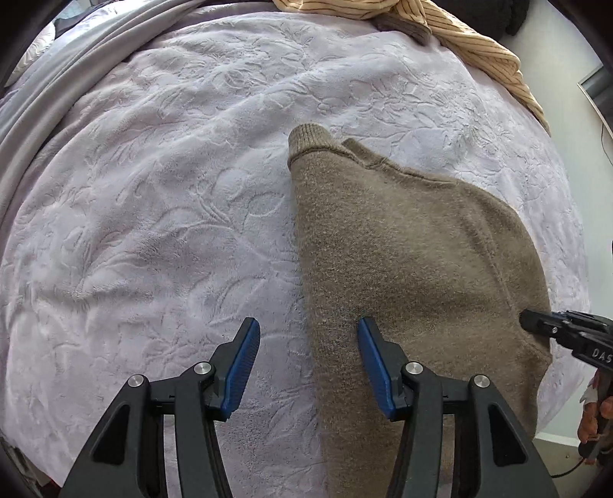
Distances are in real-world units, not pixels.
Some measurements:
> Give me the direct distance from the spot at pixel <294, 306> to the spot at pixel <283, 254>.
33 mm.
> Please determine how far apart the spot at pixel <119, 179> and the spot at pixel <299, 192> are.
145 mm.
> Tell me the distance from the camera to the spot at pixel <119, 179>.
135 mm.
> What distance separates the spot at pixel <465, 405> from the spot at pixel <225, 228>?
155 mm.
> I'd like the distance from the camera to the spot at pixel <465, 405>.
58 mm.
